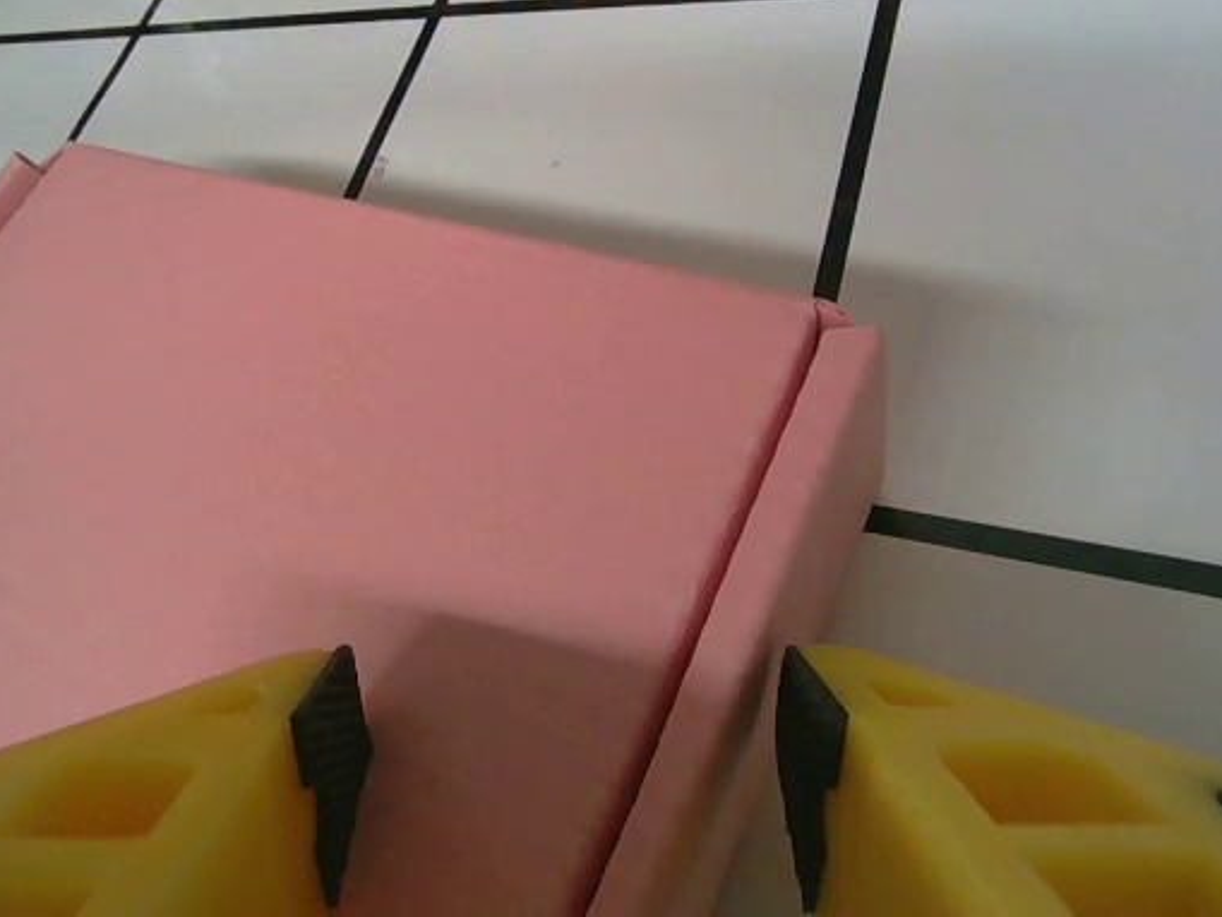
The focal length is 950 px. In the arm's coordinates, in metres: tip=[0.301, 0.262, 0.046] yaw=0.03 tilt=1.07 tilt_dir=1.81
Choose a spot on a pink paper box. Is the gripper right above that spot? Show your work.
Pink paper box: pixel (188, 423)
Where the gripper would land: (567, 701)
Gap right in the picture ≈ -0.050 m
Gap up in the picture ≈ 0.039 m
Picture right, in the arm's axes = (cos(yaw), sin(yaw)) = (cos(0.03), sin(0.03)) = (1.000, 0.030)
Picture up, in the arm's axes = (-sin(yaw), cos(yaw)) = (-0.030, 1.000)
Move = gap right × picture right + gap up × picture up = -0.050 × (1.000, 0.030) + 0.039 × (-0.030, 1.000) = (-0.051, 0.037) m
New position = tip + move = (0.301, 0.262) + (-0.051, 0.037) = (0.250, 0.299) m
Distance to move = √((-0.051)² + 0.037²) = 0.063 m
Lined up (within 0.02 m)? 0.063 ≥ 0.02, so no
